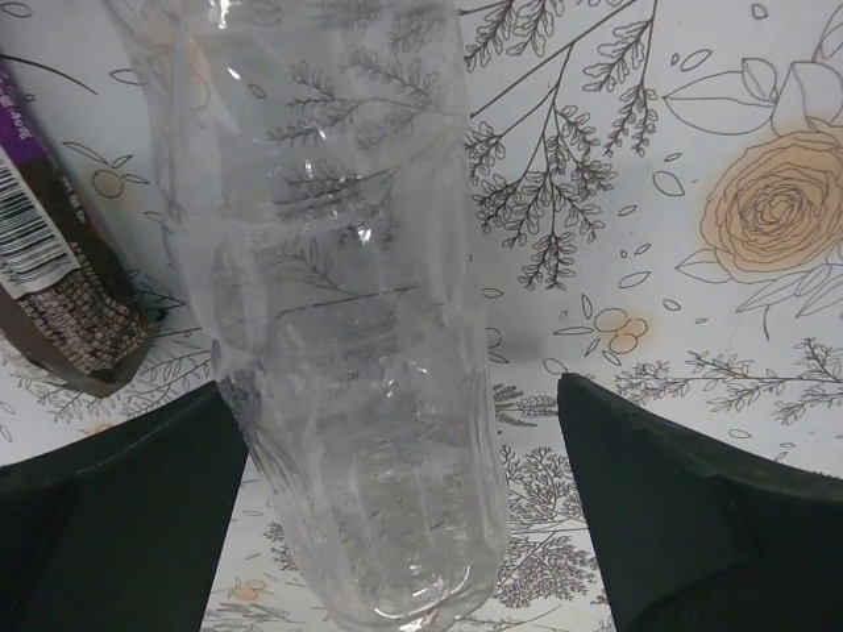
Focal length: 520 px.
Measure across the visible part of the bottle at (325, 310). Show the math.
Physical size ≈ 8.6 cm
Opposite edges: (200, 323), (478, 295)
Size in pixels = sqrt((478 - 200)^2 + (323 - 295)^2) = 279 px
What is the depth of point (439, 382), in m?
0.16
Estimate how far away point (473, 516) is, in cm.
17.5
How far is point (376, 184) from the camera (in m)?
0.14
